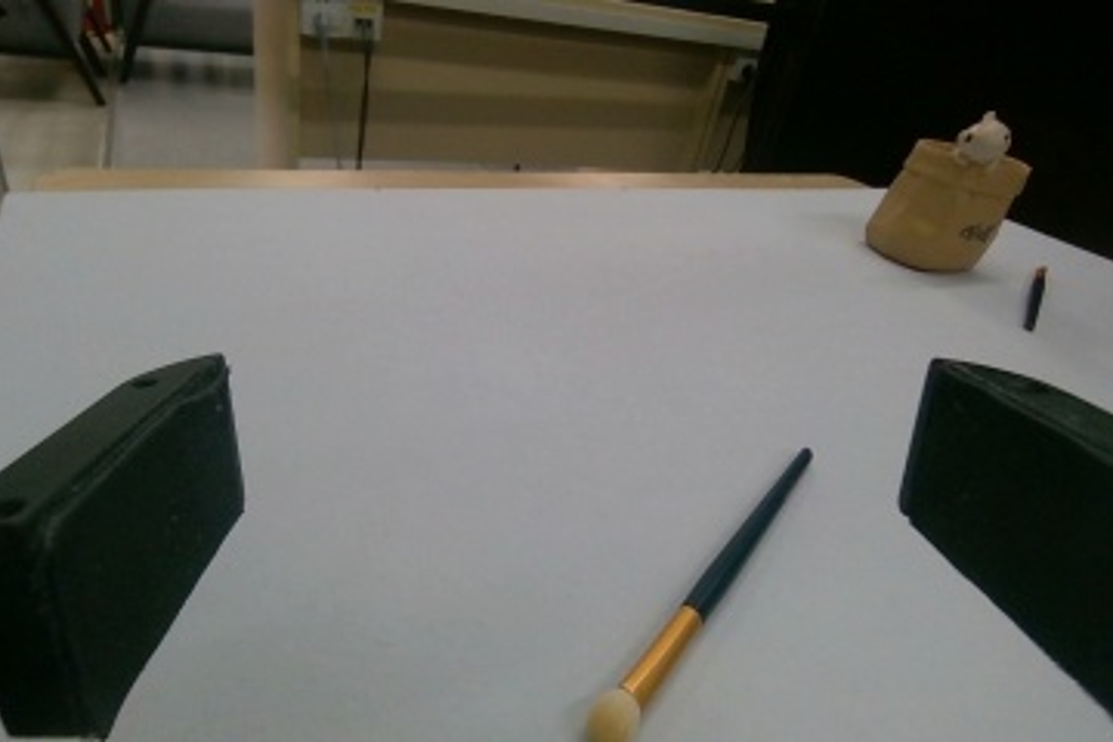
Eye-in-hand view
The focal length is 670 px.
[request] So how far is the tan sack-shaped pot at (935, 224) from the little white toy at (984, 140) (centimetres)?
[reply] Approximately 5.7 centimetres
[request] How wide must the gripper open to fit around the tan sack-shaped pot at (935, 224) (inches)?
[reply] Approximately 3.1 inches
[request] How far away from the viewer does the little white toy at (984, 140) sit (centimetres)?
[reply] Approximately 41.9 centimetres
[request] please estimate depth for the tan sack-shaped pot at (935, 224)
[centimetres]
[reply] Approximately 45.3 centimetres
